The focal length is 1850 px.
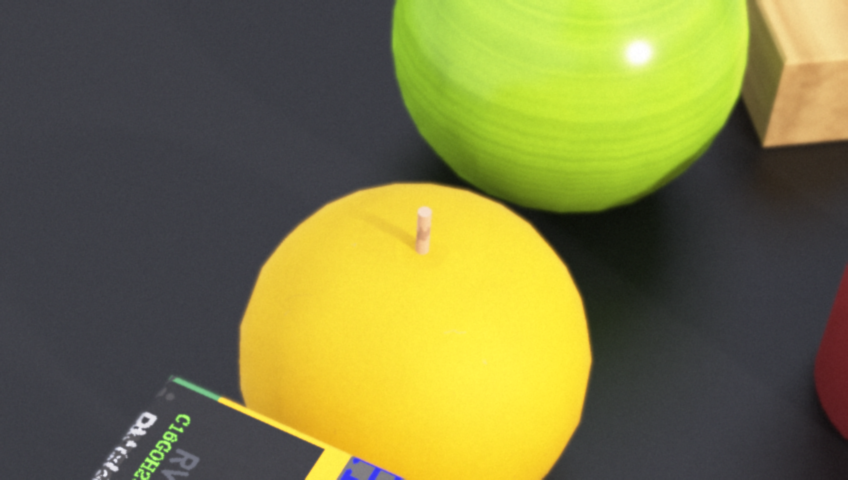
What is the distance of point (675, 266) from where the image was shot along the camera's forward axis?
422 mm

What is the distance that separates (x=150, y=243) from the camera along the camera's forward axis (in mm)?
419

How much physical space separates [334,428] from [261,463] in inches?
1.52

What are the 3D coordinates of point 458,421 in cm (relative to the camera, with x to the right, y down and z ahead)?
(0.6, 3.2, 33.0)

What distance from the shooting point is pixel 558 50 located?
379mm

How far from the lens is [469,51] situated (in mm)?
386

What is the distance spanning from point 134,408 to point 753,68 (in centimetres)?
17.2

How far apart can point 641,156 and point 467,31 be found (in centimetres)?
4.6

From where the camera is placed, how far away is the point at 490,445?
1.093 feet

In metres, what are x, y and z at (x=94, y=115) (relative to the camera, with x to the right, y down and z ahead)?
(-0.080, -0.030, 0.446)

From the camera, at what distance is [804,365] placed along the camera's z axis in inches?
15.93

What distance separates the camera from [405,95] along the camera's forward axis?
16.28 inches

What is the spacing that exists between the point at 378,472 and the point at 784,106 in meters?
0.185

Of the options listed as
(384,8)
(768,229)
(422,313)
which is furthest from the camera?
(384,8)

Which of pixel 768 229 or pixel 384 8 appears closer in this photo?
pixel 768 229

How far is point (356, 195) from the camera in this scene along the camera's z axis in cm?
35.7

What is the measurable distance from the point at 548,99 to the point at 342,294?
7.4 centimetres

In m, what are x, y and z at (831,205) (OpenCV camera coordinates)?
(0.097, -0.008, 0.437)

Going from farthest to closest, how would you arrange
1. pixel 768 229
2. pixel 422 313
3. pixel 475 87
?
pixel 768 229, pixel 475 87, pixel 422 313

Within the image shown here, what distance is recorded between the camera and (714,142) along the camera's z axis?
0.450 meters

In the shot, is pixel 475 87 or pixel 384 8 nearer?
pixel 475 87

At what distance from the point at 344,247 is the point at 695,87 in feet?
0.307

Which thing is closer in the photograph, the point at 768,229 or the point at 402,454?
the point at 402,454
